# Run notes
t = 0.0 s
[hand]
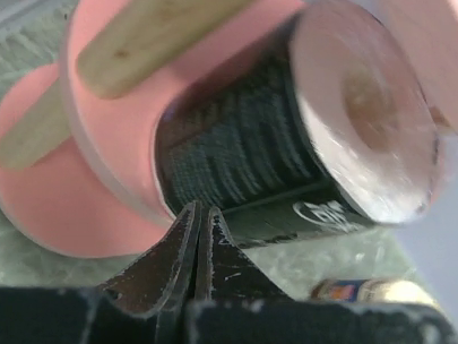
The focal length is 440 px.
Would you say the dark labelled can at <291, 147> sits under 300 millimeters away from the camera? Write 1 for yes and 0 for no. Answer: 1
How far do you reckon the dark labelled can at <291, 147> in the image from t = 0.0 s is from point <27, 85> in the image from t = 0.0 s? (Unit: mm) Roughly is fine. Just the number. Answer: 285
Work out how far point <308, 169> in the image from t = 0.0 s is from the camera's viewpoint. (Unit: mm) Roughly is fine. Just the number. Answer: 161
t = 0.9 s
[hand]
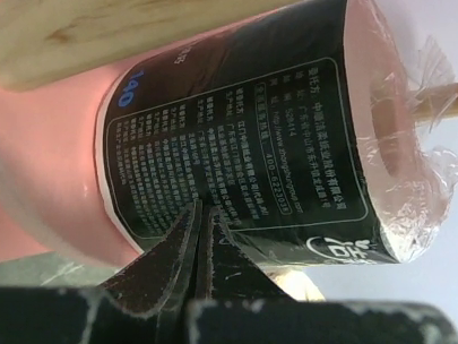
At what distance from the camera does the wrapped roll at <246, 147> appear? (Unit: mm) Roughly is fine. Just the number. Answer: 134
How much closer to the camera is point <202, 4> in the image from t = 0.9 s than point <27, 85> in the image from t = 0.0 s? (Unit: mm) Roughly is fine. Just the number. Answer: 265
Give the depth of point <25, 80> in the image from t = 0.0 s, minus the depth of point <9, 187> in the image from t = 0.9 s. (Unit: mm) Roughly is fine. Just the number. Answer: 218
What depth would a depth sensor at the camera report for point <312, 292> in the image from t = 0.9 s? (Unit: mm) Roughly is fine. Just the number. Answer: 545
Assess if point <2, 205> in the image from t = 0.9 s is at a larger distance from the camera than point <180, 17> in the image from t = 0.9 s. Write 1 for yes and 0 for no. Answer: 1
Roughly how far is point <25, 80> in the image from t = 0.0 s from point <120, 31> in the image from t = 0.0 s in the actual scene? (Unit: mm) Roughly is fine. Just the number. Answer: 223
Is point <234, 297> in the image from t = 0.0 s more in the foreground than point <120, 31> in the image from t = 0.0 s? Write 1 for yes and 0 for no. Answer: 1
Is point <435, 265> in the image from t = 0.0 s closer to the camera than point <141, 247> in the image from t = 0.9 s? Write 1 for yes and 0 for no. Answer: 0
